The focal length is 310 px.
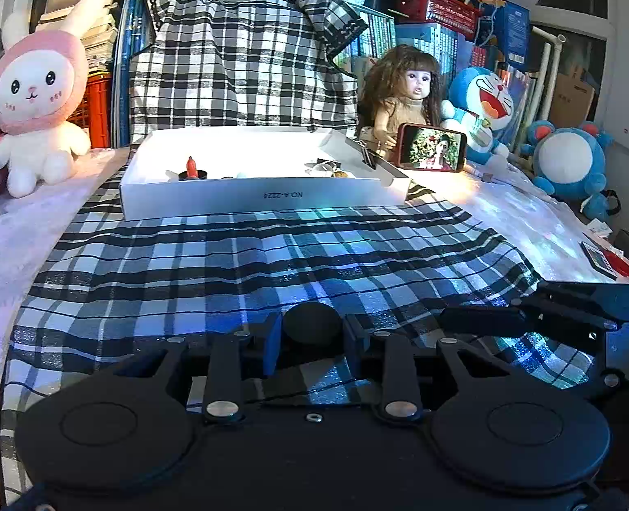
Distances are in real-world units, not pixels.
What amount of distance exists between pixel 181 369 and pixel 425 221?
0.967 ft

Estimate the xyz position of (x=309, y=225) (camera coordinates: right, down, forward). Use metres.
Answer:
(-0.004, -0.026, 0.267)

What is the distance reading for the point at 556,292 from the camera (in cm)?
13.7

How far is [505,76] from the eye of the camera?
58.1 centimetres

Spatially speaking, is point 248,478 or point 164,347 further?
point 164,347

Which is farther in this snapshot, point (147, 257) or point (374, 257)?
point (374, 257)

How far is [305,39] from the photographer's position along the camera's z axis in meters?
0.44

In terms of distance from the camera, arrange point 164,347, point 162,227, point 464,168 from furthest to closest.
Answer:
point 464,168 > point 162,227 > point 164,347

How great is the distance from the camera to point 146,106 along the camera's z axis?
371mm

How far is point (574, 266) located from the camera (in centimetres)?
28.5

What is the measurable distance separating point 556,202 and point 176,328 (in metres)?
0.70

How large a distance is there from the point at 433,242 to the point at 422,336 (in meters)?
0.13

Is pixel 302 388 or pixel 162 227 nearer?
pixel 302 388

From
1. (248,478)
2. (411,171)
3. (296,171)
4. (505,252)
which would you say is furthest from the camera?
(411,171)

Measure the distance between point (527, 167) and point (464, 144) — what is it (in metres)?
0.31

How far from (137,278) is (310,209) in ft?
0.58

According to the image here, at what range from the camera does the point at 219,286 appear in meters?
0.19

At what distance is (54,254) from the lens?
0.18m

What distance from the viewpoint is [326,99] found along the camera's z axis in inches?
19.71

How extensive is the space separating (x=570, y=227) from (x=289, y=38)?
594mm

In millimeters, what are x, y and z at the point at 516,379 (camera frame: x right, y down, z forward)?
(52, 33, 62)

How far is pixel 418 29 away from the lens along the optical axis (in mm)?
548

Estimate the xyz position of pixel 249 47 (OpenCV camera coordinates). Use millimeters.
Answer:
(-109, -346, 416)
